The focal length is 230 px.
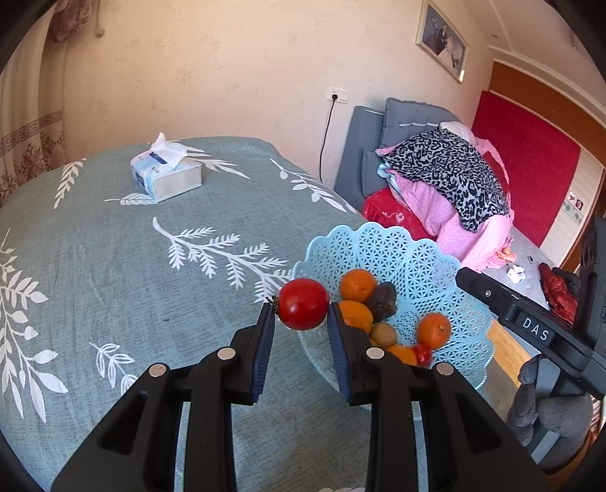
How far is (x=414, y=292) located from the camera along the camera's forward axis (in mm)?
256

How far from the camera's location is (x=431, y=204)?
1132 millimetres

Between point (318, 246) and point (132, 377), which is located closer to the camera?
point (132, 377)

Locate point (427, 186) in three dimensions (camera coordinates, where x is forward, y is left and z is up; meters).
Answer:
(1.146, -0.718, 0.361)

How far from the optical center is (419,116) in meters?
1.356

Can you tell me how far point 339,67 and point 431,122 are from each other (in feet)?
2.928

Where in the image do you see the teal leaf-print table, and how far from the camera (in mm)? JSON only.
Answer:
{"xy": [114, 265], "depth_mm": 210}

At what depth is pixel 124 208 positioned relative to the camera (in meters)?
0.280

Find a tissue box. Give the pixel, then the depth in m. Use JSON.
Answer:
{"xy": [165, 176], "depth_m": 0.298}

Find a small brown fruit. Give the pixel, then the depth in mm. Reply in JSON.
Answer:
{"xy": [383, 335], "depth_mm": 192}

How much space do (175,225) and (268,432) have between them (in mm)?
267

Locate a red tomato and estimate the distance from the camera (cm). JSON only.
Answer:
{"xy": [303, 309], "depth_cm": 11.3}

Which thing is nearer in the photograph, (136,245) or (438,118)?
(136,245)

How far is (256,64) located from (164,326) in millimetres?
1219

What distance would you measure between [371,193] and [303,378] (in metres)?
1.480

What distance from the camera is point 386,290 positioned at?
0.689 feet

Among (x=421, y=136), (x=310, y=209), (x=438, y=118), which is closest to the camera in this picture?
(x=310, y=209)

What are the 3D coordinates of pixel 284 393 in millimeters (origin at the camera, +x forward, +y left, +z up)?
(161, 13, -115)

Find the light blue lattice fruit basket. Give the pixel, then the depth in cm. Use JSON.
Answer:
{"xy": [417, 261], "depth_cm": 26.3}

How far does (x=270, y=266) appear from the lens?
26.8 centimetres

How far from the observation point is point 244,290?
23.4cm

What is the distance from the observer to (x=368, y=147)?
1.452 m
